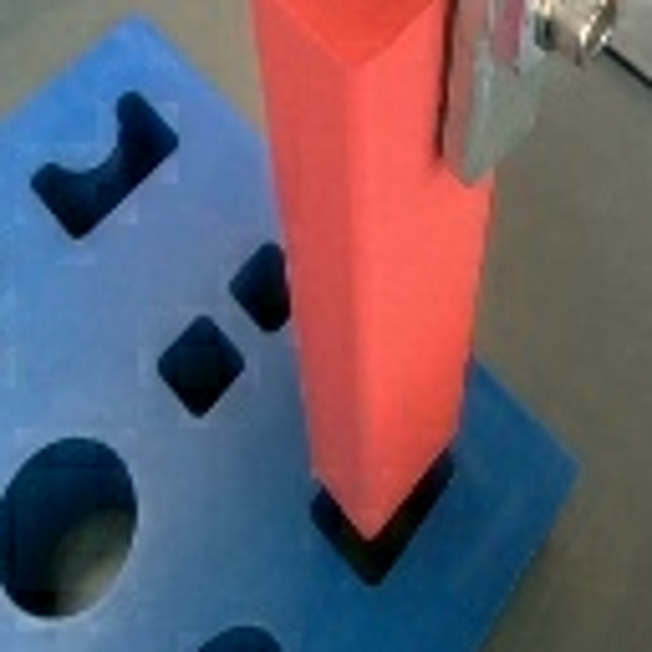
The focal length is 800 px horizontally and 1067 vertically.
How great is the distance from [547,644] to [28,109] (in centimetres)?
24.9

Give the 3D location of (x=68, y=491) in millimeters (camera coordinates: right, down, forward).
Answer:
(-89, 42, 286)

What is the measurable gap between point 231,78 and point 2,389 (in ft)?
0.562

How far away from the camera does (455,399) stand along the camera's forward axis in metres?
0.234

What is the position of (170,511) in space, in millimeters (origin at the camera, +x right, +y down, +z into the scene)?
(-48, 43, 256)

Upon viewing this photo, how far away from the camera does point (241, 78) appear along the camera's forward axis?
1.281 ft

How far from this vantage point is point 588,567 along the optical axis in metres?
0.300

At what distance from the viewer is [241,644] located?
10.07 inches

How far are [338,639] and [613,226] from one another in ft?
0.660

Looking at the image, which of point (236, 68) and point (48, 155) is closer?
point (48, 155)

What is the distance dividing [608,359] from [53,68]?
11.05 inches

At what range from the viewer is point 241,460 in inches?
10.31

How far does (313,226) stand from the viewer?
0.156 meters

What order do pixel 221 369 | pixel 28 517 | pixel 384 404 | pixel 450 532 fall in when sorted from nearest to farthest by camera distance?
1. pixel 384 404
2. pixel 450 532
3. pixel 28 517
4. pixel 221 369

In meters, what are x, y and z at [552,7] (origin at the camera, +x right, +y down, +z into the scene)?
(0.032, -0.033, 0.107)

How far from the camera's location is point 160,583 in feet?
0.812

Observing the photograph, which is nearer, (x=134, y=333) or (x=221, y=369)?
(x=134, y=333)

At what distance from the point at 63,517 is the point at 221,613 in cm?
8.0

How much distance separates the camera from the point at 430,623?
24.3 centimetres

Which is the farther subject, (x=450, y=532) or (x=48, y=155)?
(x=48, y=155)

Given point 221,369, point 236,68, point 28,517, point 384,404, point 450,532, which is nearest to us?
point 384,404

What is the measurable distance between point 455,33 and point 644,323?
251 millimetres

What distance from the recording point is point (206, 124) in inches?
12.36
